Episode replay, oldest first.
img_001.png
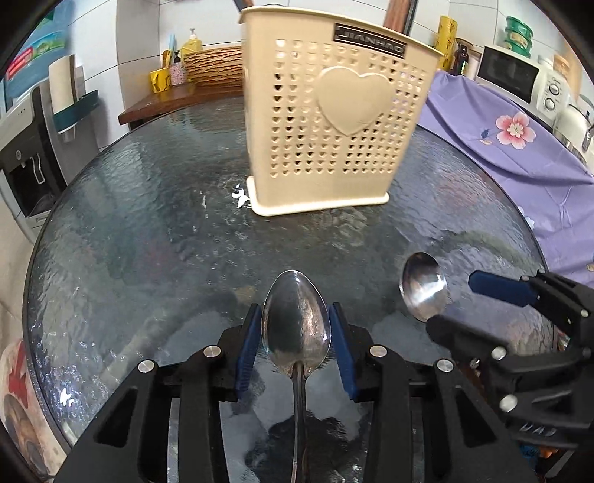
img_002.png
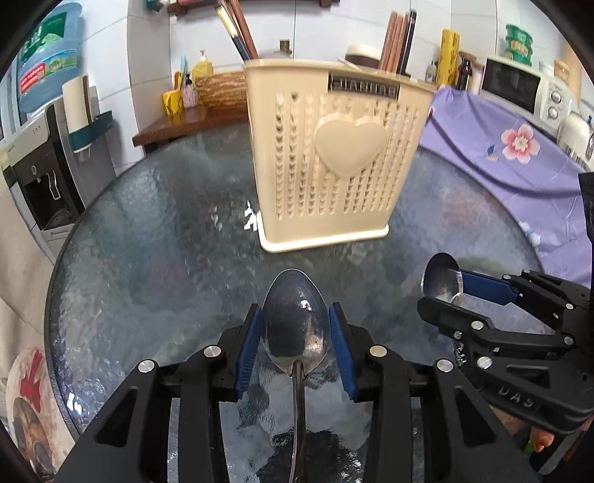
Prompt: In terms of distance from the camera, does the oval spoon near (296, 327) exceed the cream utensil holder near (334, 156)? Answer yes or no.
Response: No

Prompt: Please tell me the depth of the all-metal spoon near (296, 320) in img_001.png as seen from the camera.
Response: 11.5 centimeters

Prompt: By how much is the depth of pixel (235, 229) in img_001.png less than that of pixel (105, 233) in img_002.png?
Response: 4.5 centimeters

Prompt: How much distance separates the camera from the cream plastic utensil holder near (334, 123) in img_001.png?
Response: 13.2 centimeters

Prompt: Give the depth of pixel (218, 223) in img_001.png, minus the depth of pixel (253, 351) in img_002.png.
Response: 8.3 centimeters

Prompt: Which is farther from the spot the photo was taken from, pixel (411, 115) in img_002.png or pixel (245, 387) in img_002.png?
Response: Pixel (411, 115) in img_002.png

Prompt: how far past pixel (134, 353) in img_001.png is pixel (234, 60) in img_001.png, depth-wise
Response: 36.7 centimeters

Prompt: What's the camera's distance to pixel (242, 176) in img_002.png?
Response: 30.8 centimeters

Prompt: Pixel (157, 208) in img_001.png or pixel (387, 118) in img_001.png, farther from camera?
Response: Pixel (157, 208) in img_001.png

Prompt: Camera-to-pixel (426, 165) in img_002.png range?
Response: 38.9 centimeters

